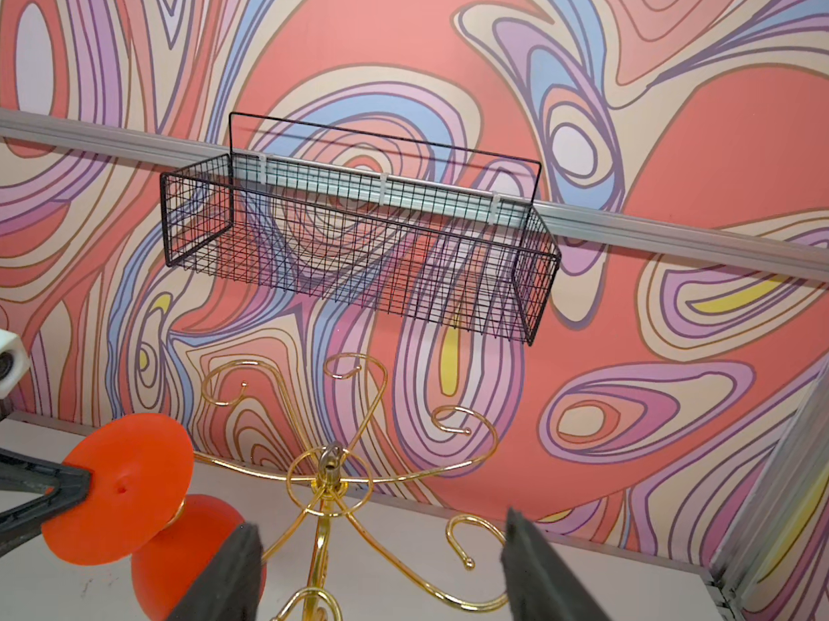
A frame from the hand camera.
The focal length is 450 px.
310 mm forward along the gripper axis — would that still leave it short of the rack near (328, 478)? Reply YES or NO. -> NO.
For alignment with the rack near (328, 478), is a rightward move of the end effector required? Reply YES or NO. -> NO.
